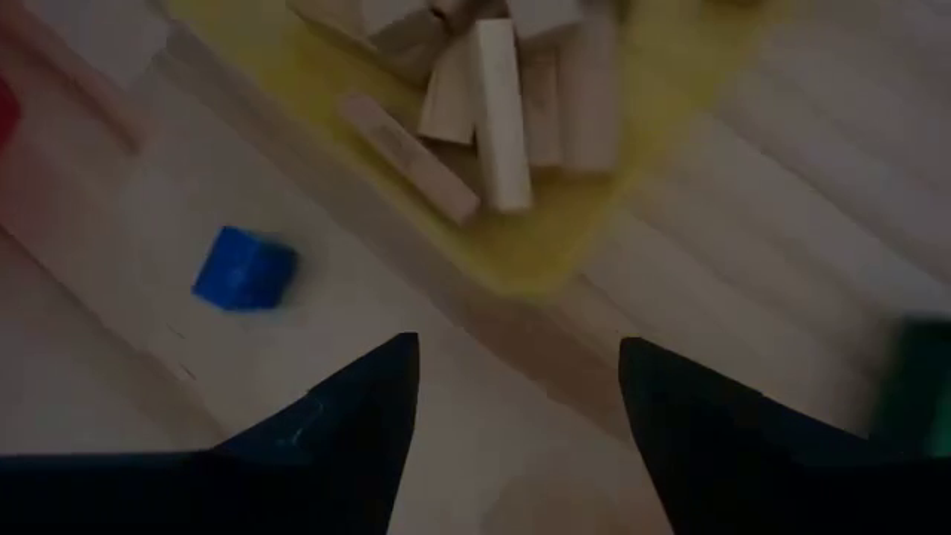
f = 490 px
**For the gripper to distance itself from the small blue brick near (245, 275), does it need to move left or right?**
right

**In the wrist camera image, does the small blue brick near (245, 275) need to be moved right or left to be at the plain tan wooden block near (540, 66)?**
right

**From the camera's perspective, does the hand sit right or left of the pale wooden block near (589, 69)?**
left

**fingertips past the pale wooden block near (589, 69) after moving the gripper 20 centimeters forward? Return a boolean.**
true

